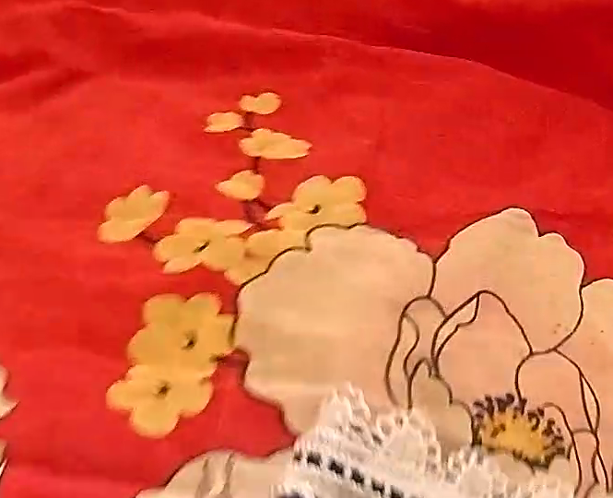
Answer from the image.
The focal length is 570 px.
Between the spot at (409, 468) and the spot at (501, 340), the nearer to the camera turns out to be the spot at (409, 468).
The depth of the spot at (524, 33) is 23 centimeters.
For the spot at (603, 295) versus the spot at (595, 19), closer to the camera is the spot at (603, 295).
